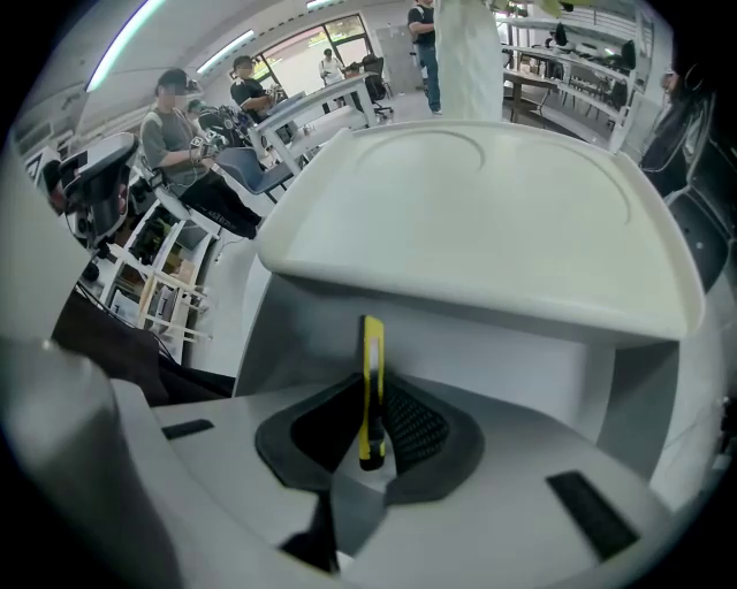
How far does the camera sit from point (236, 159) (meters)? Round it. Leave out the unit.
0.83

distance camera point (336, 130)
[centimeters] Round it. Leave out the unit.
71

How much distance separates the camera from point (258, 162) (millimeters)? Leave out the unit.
1074

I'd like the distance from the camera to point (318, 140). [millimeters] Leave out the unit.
734

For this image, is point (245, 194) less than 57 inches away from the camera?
no

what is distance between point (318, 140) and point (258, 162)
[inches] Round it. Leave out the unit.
30

